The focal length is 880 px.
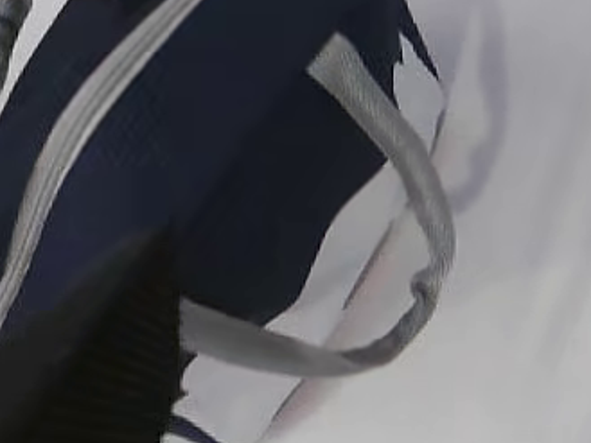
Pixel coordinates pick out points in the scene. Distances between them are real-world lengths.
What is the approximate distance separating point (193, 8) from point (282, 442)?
28.5cm

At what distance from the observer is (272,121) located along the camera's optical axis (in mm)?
296

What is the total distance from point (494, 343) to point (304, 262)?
180mm

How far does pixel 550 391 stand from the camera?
1.550ft

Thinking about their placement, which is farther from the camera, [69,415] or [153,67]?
[153,67]

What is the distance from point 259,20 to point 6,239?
4.34 inches

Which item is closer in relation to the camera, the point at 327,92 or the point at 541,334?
the point at 327,92

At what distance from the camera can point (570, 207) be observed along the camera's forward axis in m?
0.495

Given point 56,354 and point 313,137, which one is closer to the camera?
point 56,354

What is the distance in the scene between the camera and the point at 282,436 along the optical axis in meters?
0.512

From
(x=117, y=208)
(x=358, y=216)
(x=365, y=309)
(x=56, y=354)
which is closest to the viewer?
(x=56, y=354)

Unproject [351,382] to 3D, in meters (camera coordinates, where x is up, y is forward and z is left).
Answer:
(-0.089, 0.507, -0.032)

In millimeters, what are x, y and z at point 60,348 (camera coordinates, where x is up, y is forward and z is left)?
(-12, 93, 23)

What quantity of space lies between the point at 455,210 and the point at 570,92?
0.333ft

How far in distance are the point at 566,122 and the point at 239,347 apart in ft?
0.898

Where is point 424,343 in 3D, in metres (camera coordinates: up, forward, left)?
(-0.068, 0.500, -0.072)

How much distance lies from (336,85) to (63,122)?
91 mm

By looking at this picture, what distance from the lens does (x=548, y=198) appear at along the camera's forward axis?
19.71 inches

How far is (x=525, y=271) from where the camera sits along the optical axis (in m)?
0.493

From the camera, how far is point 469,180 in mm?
518

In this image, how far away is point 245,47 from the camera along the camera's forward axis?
0.298 meters

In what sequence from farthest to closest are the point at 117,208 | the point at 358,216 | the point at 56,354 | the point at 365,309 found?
the point at 365,309
the point at 358,216
the point at 117,208
the point at 56,354

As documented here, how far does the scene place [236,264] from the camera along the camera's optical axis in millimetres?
315
